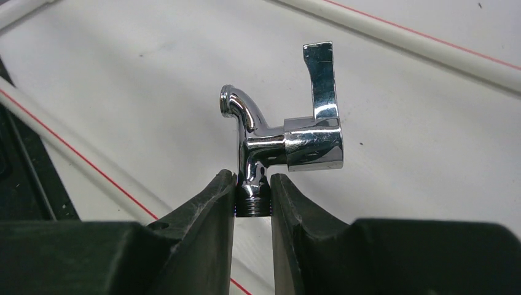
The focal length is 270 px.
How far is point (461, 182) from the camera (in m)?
0.280
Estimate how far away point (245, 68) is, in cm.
37.2
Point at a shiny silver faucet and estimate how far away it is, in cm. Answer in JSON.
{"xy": [301, 144], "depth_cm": 13.0}
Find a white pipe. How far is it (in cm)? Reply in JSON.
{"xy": [489, 69], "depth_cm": 33.1}
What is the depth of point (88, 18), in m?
0.442
